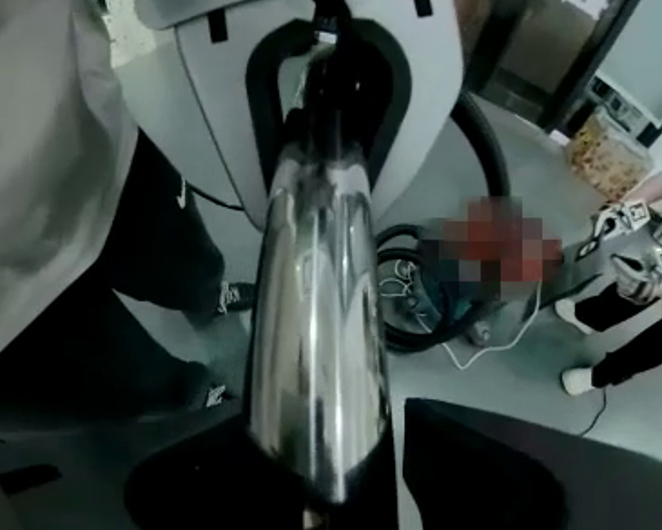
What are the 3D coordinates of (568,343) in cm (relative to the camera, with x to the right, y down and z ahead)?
(110.1, 36.6, 100.3)

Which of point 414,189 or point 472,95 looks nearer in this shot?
point 414,189

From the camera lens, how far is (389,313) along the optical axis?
3.250ft

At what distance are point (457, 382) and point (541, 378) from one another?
415 millimetres

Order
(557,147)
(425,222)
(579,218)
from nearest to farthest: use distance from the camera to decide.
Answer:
(425,222) < (579,218) < (557,147)

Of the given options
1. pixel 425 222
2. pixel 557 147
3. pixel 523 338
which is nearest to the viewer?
pixel 523 338

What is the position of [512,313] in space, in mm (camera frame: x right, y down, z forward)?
(792, 210, 1057)

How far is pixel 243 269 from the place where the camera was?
3.300 feet

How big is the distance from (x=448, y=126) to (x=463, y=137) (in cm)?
13.7

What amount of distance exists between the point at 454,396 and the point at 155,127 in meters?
2.03

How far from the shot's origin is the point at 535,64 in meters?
1.72

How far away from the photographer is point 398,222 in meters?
1.22

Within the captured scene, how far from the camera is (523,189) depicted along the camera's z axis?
153.3cm

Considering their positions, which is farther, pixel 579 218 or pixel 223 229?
pixel 579 218

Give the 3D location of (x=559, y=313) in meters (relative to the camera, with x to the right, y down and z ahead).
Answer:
(1.109, 0.232, 1.088)

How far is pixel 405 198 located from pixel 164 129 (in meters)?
1.42

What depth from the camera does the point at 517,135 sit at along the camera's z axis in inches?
76.31

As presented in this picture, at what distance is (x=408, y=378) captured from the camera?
87.2 centimetres

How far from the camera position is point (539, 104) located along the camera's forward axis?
196.3cm

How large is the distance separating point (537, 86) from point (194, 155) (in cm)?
281.4

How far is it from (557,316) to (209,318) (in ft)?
4.99

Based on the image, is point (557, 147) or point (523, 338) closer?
point (523, 338)

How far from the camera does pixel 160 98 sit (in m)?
1.57
